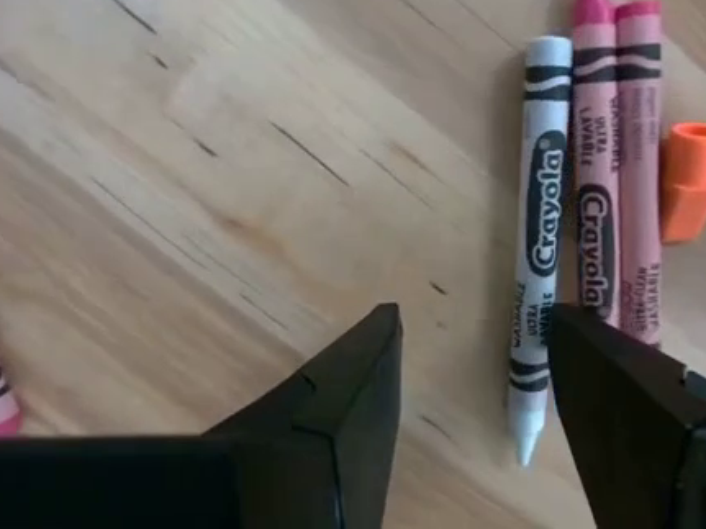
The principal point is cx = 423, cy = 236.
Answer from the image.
I'm trying to figure out where the white crayon is compared to the tips of the gripper fingers. Can you give me x, y, z in inches? The axes follow the camera: x right, y down, z forward.
(0.4, -0.6, 0.0)

Where would the orange stub be in the camera's coordinate system (x right, y down, z forward)? Give x, y, z in inches.
(2.0, -0.4, 4.2)

